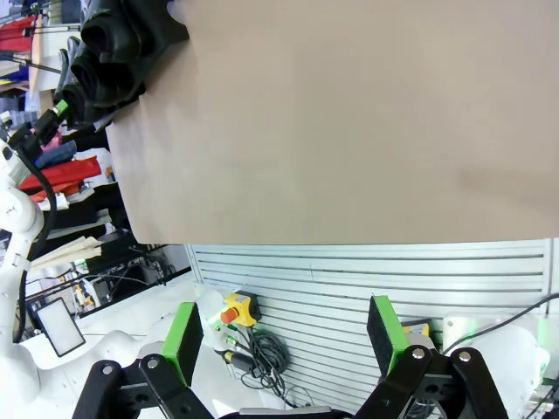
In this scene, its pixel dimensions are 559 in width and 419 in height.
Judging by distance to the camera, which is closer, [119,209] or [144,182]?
[144,182]

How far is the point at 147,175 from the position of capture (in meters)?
0.788

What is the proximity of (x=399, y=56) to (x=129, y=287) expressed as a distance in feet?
12.655

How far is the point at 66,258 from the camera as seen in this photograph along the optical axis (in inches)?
66.61

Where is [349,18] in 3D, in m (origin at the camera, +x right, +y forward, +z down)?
(0.089, 0.334, -0.244)

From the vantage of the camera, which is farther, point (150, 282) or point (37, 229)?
point (150, 282)

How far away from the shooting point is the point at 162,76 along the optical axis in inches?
24.51

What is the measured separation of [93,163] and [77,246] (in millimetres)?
576

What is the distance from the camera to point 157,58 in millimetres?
527

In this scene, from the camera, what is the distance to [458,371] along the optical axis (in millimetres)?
91

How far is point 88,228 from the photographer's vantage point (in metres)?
1.842

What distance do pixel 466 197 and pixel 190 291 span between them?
113.0 cm

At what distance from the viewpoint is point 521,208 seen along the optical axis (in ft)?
0.896

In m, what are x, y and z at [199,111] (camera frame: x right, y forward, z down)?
(-0.150, 0.571, -0.198)

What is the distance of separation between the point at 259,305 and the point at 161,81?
2.073 feet

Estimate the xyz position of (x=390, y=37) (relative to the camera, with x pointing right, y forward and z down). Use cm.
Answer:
(13.1, 31.2, -20.7)

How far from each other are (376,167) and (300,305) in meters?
0.470

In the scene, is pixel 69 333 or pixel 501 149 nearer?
pixel 501 149

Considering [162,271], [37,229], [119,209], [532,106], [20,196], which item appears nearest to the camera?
[532,106]

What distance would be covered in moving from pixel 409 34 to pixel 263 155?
0.288 meters

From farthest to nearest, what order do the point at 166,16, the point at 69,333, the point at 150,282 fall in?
the point at 150,282 > the point at 69,333 > the point at 166,16

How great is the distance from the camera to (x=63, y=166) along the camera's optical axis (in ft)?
5.555

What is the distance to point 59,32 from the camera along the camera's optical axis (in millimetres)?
2165
